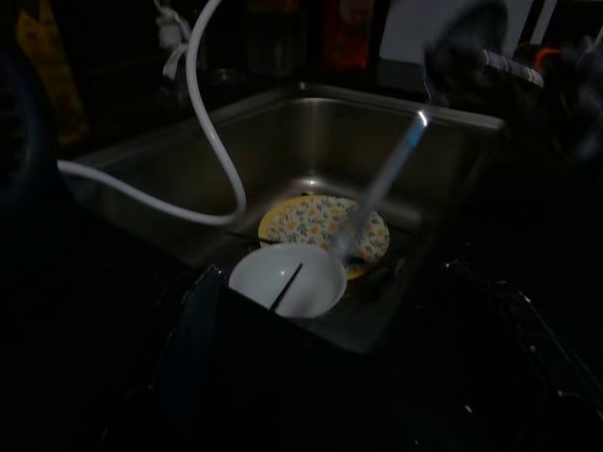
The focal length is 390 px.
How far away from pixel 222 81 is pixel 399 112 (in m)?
0.303

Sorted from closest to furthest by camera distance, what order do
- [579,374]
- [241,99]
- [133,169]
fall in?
[579,374] < [133,169] < [241,99]

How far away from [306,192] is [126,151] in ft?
1.167

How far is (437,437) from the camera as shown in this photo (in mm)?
166

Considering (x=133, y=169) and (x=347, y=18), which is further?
(x=347, y=18)

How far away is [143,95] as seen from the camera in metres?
0.541

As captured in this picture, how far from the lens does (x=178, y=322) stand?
7.6 centimetres

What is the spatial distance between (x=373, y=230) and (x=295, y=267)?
0.602ft

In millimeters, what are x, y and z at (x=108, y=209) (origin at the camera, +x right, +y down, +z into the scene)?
(-229, -16, 443)

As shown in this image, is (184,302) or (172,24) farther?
(172,24)

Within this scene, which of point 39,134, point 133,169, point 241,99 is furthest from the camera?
point 241,99

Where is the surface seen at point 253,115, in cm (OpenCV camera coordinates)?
(-8.5, -17.8, 63.1)

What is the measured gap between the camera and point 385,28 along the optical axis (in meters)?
0.828

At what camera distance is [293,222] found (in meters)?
0.661

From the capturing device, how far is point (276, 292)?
20.28 inches

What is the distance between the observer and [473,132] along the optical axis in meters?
0.606

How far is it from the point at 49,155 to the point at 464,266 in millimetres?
244

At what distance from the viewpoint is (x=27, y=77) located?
0.215m

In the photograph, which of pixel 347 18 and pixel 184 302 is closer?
pixel 184 302

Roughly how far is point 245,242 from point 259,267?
103 mm

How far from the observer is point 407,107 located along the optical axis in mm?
659

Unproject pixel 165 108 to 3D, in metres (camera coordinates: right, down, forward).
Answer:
(-0.193, -0.157, 0.524)

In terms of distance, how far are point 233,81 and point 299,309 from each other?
393mm
